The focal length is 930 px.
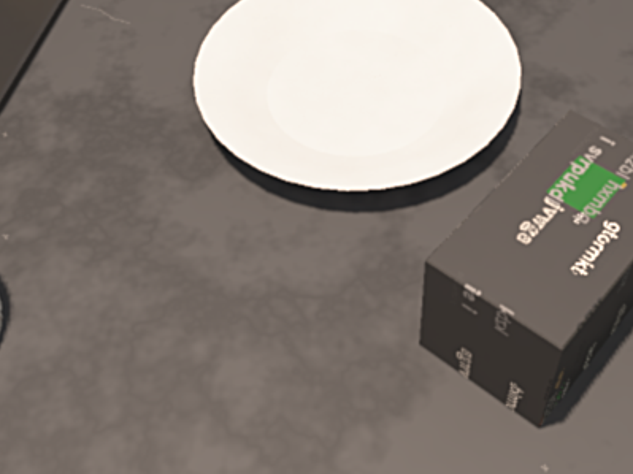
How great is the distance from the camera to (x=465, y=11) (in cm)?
58.5

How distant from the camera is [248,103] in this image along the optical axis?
560 millimetres

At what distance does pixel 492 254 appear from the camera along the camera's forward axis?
16.05 inches

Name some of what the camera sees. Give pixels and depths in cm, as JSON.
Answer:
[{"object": "box", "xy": [552, 263], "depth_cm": 40.3}, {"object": "plate", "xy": [357, 76], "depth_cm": 57.7}]

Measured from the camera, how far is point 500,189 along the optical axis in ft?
1.408

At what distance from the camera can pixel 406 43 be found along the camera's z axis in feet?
1.945

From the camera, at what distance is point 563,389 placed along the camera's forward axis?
43.5cm

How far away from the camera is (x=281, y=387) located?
0.456 meters

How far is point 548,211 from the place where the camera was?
0.420 meters

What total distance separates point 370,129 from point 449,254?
0.160 m

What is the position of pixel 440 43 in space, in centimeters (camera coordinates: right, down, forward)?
(7.9, -12.3, 58.6)

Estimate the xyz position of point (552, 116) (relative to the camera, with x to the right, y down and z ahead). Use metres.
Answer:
(0.141, -0.072, 0.554)
